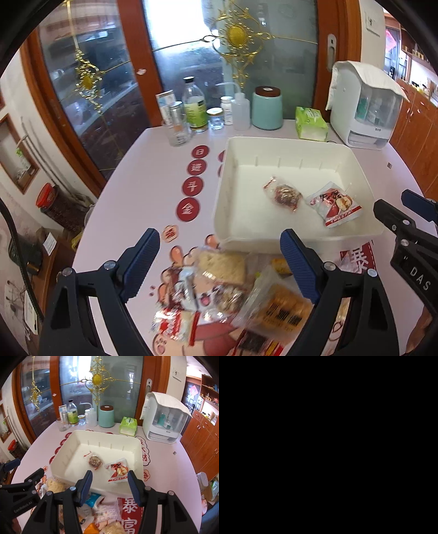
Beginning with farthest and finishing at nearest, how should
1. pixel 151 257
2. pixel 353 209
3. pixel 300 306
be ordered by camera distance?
1. pixel 353 209
2. pixel 300 306
3. pixel 151 257

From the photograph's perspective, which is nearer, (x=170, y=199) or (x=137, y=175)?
(x=170, y=199)

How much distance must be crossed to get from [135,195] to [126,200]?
3.1cm

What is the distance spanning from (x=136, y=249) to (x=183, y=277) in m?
0.21

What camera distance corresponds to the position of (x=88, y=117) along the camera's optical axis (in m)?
0.68

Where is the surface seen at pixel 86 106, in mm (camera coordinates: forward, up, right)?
(622, 424, -707)

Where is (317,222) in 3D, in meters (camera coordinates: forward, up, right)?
(0.305, -0.077, 0.211)

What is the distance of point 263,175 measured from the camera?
0.41 meters

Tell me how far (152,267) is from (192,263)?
0.08 meters

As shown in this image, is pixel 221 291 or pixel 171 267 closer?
pixel 221 291

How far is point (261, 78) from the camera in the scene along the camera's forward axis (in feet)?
1.67

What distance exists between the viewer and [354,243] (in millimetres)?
214

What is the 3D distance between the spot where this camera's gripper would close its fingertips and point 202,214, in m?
0.23

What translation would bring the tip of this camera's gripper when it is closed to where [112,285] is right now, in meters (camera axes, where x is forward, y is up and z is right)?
(-0.077, -0.008, -0.046)

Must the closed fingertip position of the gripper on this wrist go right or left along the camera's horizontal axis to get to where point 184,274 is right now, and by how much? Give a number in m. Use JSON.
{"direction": "left", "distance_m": 0.057}

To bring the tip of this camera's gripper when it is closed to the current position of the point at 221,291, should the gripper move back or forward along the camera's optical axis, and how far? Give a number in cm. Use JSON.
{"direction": "forward", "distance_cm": 9.3}

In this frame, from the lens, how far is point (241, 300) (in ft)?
0.70

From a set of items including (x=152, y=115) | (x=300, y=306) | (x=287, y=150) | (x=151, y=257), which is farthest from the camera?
(x=152, y=115)

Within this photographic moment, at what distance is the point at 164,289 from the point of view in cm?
25.7

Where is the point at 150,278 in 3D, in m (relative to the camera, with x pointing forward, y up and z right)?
(0.273, -0.181, -0.132)

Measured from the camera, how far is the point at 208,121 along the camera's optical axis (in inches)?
22.78

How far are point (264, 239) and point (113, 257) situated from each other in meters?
0.33

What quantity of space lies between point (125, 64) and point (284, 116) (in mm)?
704

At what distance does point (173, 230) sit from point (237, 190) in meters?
0.17

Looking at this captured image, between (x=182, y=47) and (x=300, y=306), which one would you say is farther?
(x=182, y=47)

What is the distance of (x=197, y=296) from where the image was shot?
0.25 metres

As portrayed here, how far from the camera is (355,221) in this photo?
0.28 metres
